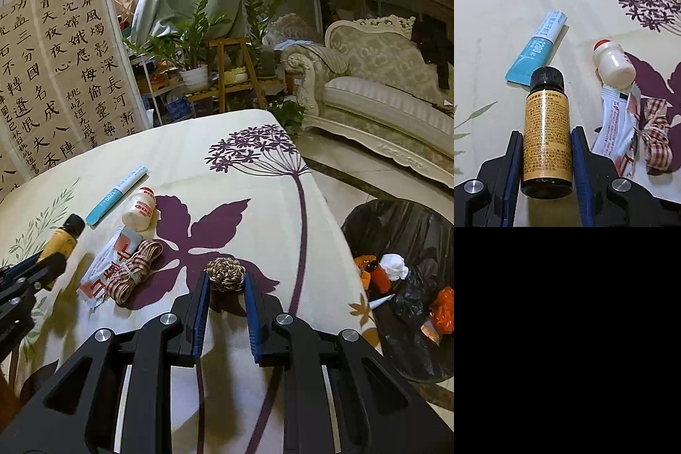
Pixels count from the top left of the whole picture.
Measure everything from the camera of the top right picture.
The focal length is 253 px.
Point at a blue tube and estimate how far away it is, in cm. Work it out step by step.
Pixel: (539, 51)
Edges: (527, 41), (550, 58)
Span in pixels = √((550 − 527)² + (58 − 41)²) = 29 px
Real span ≈ 2.4 cm
Distance = focal length × real span ÷ span in pixels = 253 × 2.4 ÷ 29 = 20.9 cm
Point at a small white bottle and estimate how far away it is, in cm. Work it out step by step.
Pixel: (612, 63)
Edges: (598, 74), (626, 56)
Span in pixels = √((626 − 598)² + (74 − 56)²) = 33 px
Real span ≈ 2.4 cm
Distance = focal length × real span ÷ span in pixels = 253 × 2.4 ÷ 33 = 18.4 cm
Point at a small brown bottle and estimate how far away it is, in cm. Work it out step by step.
Pixel: (545, 129)
Edges: (523, 133), (570, 133)
Span in pixels = 570 − 523 = 47 px
Real span ≈ 2.2 cm
Distance = focal length × real span ÷ span in pixels = 253 × 2.2 ÷ 47 = 11.8 cm
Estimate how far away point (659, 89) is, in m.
0.190
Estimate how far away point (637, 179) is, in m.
0.138
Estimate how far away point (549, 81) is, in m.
0.136
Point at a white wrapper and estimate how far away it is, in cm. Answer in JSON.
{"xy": [615, 125], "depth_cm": 14.8}
